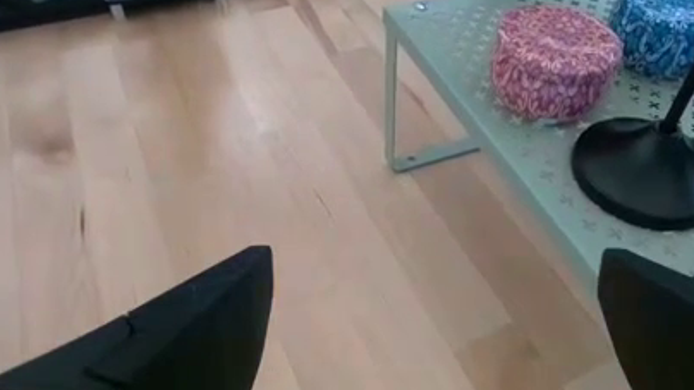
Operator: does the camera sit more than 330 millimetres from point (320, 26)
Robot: Yes
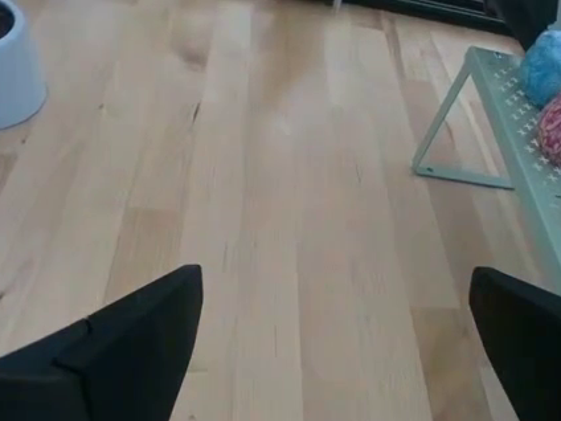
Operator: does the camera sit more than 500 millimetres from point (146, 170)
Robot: No
